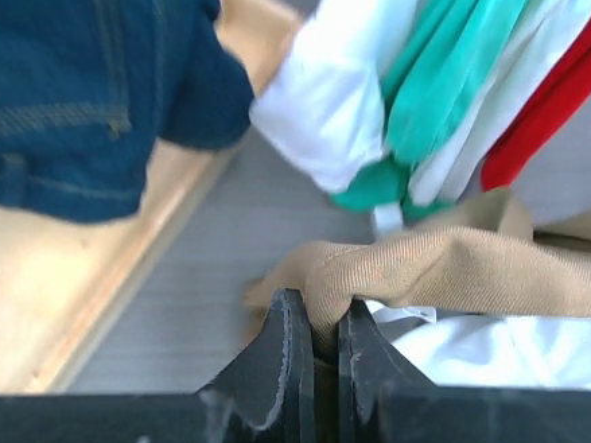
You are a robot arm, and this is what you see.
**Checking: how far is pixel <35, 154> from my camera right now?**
12.7 in

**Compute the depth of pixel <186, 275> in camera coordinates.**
21.3 in

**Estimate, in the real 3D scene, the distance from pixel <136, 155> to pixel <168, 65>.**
2.9 in

